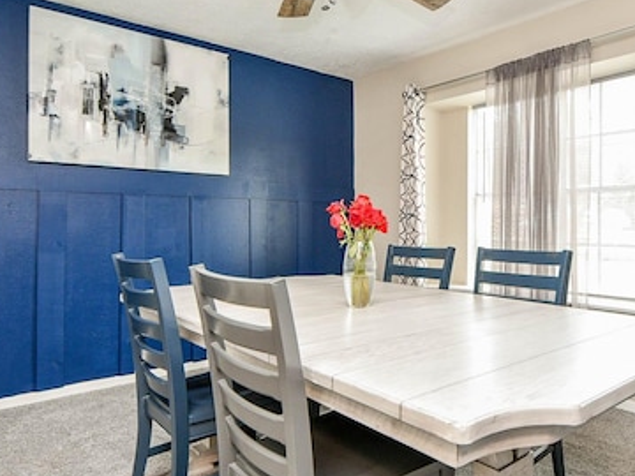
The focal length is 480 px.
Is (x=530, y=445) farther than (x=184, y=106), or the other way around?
(x=184, y=106)

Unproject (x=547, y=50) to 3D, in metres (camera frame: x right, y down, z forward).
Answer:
(1.56, -1.28, 2.99)

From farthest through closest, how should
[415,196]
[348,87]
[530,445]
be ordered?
1. [348,87]
2. [415,196]
3. [530,445]

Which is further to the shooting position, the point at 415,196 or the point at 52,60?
the point at 415,196

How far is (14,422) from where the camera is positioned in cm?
309

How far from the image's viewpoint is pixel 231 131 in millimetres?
4126

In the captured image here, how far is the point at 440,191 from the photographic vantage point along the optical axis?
4289 mm

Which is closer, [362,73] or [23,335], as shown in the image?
[23,335]

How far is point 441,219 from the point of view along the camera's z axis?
4.29m

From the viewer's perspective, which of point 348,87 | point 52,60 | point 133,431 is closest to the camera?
point 133,431

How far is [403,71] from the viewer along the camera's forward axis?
4234 mm

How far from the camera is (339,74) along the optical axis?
15.3 ft

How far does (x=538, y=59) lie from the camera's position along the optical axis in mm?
3003

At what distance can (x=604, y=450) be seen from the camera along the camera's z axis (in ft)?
7.29

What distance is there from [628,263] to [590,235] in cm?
35

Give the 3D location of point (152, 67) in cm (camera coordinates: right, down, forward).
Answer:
(-117, -126, 372)

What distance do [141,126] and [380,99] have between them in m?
2.08

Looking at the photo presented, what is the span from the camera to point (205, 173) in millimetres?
4018

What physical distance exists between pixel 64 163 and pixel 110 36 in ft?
3.07

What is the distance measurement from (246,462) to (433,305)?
0.96 m

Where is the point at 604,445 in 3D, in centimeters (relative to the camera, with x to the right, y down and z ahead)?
(145, 105, 228)

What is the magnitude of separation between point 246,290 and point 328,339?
42 cm

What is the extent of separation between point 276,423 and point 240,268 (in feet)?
10.2
